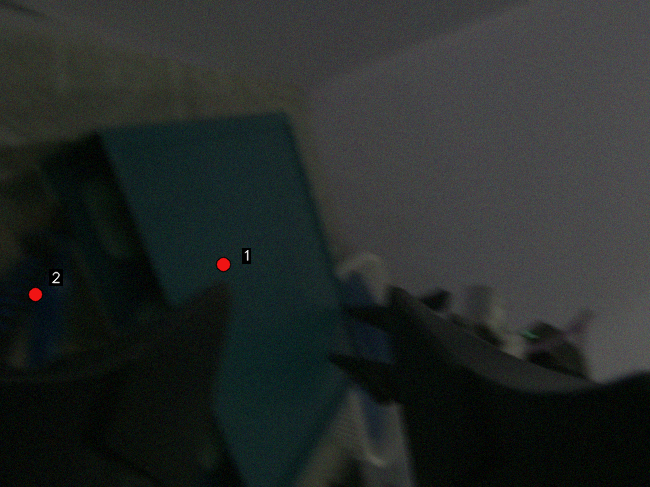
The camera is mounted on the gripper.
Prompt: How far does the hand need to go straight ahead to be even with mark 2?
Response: Close to 5.2cm.

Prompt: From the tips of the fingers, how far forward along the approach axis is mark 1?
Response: Around 11.2cm forward.

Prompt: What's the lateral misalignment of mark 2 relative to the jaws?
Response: Close to 17.8cm left.

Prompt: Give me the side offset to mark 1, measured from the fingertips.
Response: For mark 1: 7.7cm left.

